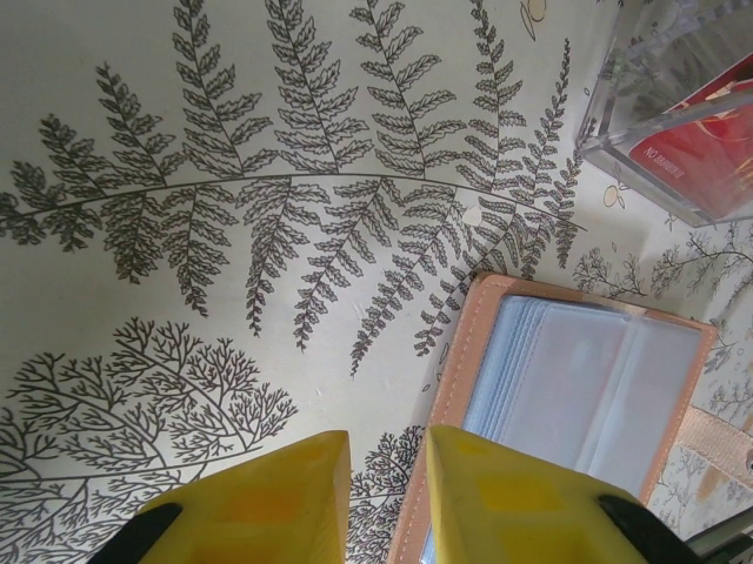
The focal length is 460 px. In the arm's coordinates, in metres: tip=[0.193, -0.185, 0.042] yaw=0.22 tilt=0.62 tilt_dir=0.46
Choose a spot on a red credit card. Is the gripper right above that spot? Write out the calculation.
Red credit card: pixel (701, 158)
Spot straight below the gripper: (320, 388)
Offset right in the picture ≈ 0.134 m
Offset up in the picture ≈ 0.052 m
Picture right, in the arm's axes = (cos(yaw), sin(yaw)) = (cos(0.22), sin(0.22)) = (0.976, 0.218)
Picture up, in the arm's axes = (-sin(yaw), cos(yaw)) = (-0.218, 0.976)
Move = offset right · picture right + offset up · picture up = 0.134 · (0.976, 0.218) + 0.052 · (-0.218, 0.976) = (0.119, 0.080) m
New position = tip + move = (0.193, -0.185) + (0.119, 0.080) = (0.312, -0.105) m
Distance to move = √(0.119² + 0.080²) = 0.143 m
Lined up (within 0.02 m)? 0.143 ≥ 0.02, so no
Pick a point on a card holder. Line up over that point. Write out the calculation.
Card holder: pixel (515, 340)
Spot straight below the gripper: (320, 388)
Offset right in the picture ≈ 0.056 m
Offset up in the picture ≈ 0.003 m
Picture right, in the arm's axes = (cos(yaw), sin(yaw)) = (cos(0.22), sin(0.22)) = (0.976, 0.218)
Picture up, in the arm's axes = (-sin(yaw), cos(yaw)) = (-0.218, 0.976)
Move = offset right · picture right + offset up · picture up = 0.056 · (0.976, 0.218) + 0.003 · (-0.218, 0.976) = (0.054, 0.015) m
New position = tip + move = (0.193, -0.185) + (0.054, 0.015) = (0.247, -0.170) m
Distance to move = √(0.054² + 0.015²) = 0.056 m
Lined up before moving (within 0.02 m)? 0.056 ≥ 0.02, so no
